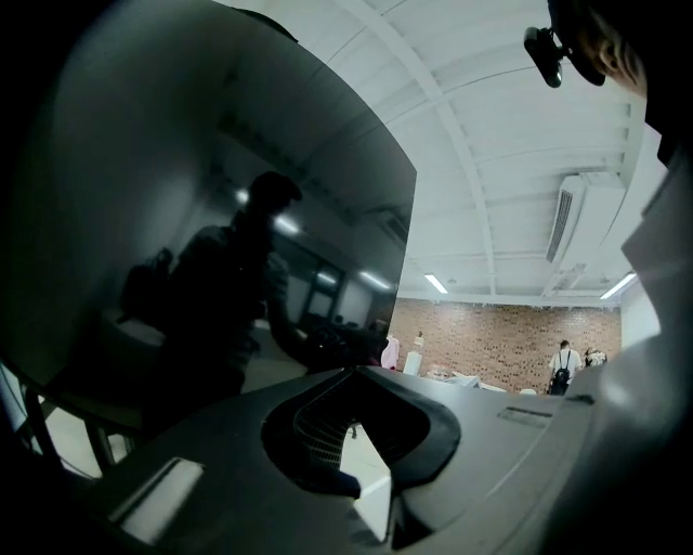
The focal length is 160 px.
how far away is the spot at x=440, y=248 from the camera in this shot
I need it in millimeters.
It's 2712mm away.
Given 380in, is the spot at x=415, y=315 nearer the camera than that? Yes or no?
Yes.
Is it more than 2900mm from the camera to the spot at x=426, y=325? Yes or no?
Yes.
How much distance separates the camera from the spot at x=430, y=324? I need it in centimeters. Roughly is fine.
It's 398cm away.
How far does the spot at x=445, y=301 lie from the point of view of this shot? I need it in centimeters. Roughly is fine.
398cm, roughly.
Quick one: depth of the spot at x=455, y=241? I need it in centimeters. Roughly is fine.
237cm from the camera.
